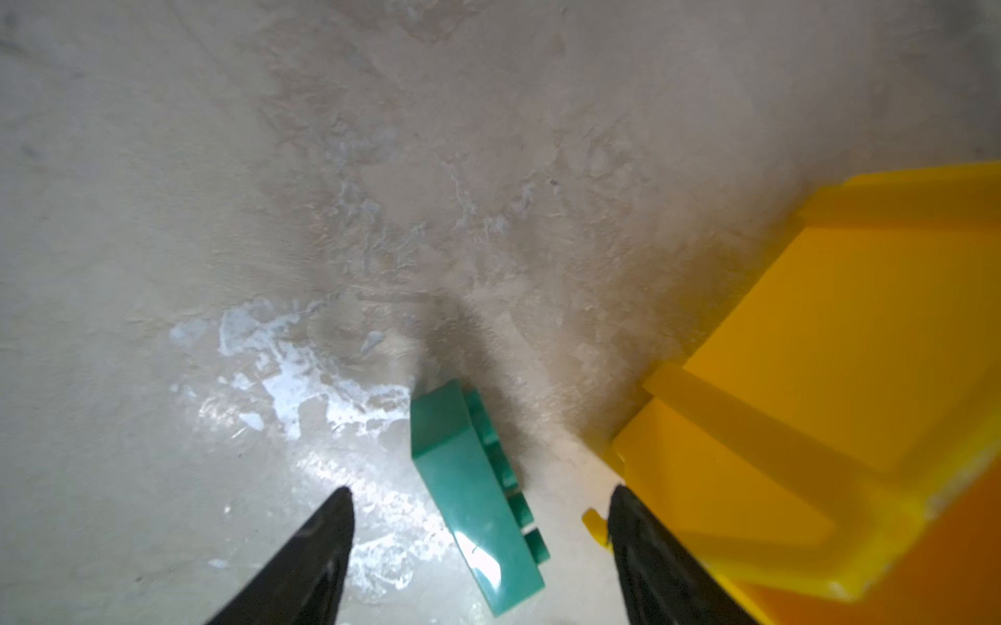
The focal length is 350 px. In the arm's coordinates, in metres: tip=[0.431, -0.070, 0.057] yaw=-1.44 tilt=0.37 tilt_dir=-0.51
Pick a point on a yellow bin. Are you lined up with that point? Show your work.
Yellow bin: at (801, 448)
Spot straight below the gripper: (471, 481)
Error right in the picture ≈ 0.079 m
Error up in the picture ≈ 0.017 m
Picture right, in the arm's axes = (cos(yaw), sin(yaw)) = (cos(-1.44), sin(-1.44)) = (0.130, -0.991)
Picture up, in the arm's axes = (-sin(yaw), cos(yaw)) = (0.991, 0.130)
Move = error right * picture right + error up * picture up = 0.079 * (0.130, -0.991) + 0.017 * (0.991, 0.130) = (0.027, -0.076) m
Goal = tip + move = (0.431, -0.070) + (0.027, -0.076) = (0.458, -0.146) m
Length of the move = sqrt(0.027^2 + (-0.076)^2) = 0.081 m
Lined up (within 0.02 m)? 0.081 >= 0.02, so no
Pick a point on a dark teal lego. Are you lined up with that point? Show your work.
Dark teal lego: at (456, 452)
Spot straight below the gripper: (471, 481)
Error right in the picture ≈ -0.004 m
Error up in the picture ≈ 0.009 m
Picture right, in the arm's axes = (cos(yaw), sin(yaw)) = (cos(-1.44), sin(-1.44)) = (0.130, -0.991)
Picture up, in the arm's axes = (-sin(yaw), cos(yaw)) = (0.991, 0.130)
Move = error right * picture right + error up * picture up = -0.004 * (0.130, -0.991) + 0.009 * (0.991, 0.130) = (0.008, 0.005) m
Goal = tip + move = (0.431, -0.070) + (0.008, 0.005) = (0.439, -0.065) m
Length of the move = sqrt(0.008^2 + 0.005^2) = 0.009 m
Lined up (within 0.02 m)? 0.009 < 0.02, so yes
